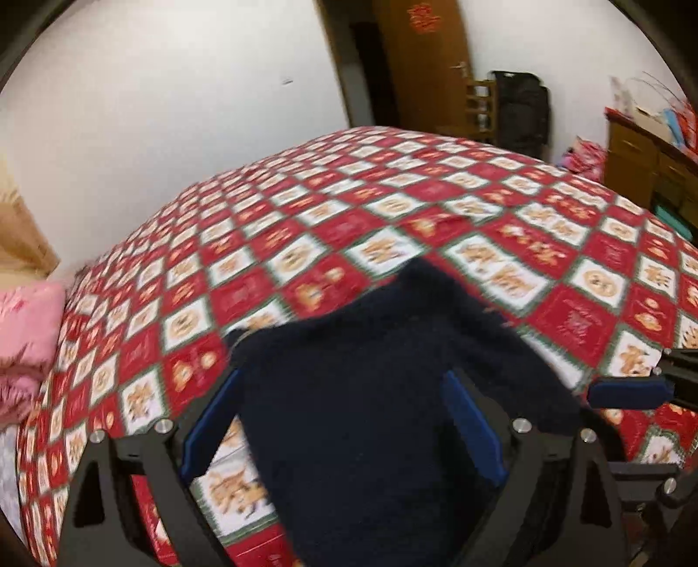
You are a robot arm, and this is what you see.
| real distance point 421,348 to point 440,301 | 4.4 cm |
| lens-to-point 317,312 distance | 31.0 cm |
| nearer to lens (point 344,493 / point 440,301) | point 344,493 |
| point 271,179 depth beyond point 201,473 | 68.6 cm |
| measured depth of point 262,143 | 170.1 cm |
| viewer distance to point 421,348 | 18.1 cm |
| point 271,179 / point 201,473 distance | 82.0 cm |
